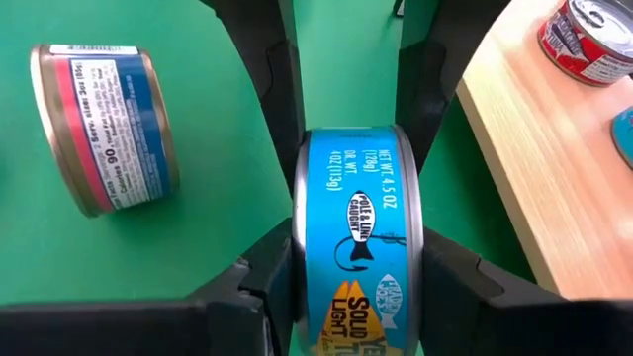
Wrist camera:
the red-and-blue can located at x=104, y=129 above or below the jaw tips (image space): above
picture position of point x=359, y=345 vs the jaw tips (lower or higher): lower
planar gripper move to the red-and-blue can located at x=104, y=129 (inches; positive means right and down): (-3.9, -1.1)
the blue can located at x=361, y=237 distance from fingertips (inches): 1.0
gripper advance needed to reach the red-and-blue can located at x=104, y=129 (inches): 1.4
